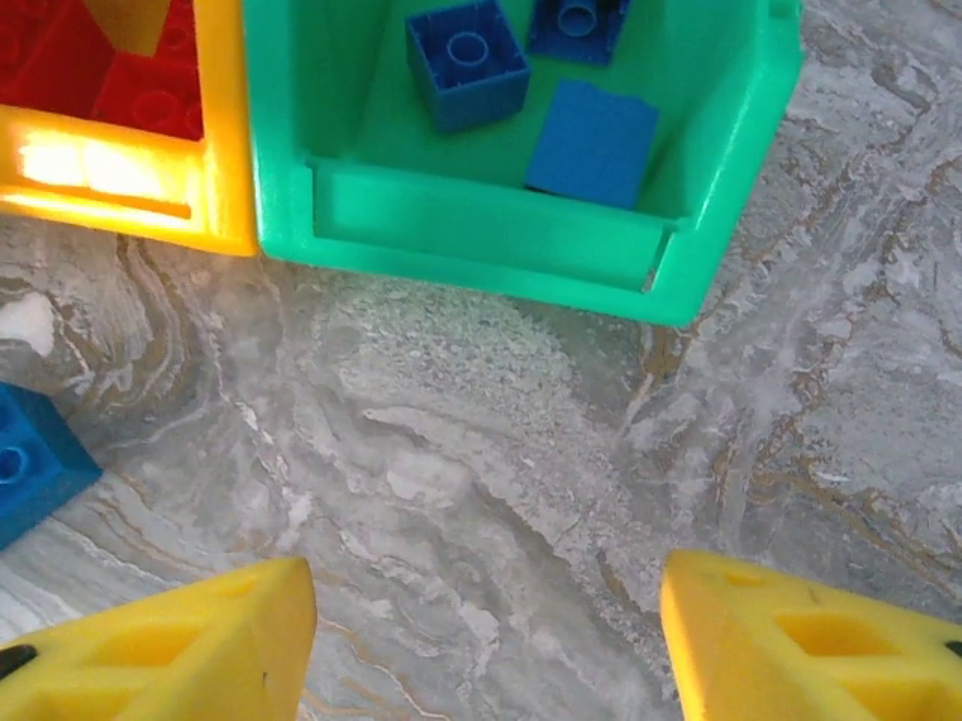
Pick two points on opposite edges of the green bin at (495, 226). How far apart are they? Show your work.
Real size ≈ 12.1 cm
Edges: (253, 163), (761, 163)
Size in pixels = 761 − 253 = 508 px
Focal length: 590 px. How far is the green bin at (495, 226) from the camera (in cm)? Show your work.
Depth = focal length × real size / size in pixels = 590 × 12.1 / 508 = 14.1 cm
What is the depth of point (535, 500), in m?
0.174
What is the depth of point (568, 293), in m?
0.159
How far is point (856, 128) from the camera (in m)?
0.216
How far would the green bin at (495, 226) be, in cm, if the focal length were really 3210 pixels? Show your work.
Depth = focal length × real size / size in pixels = 3210 × 12.1 / 508 = 76.5 cm
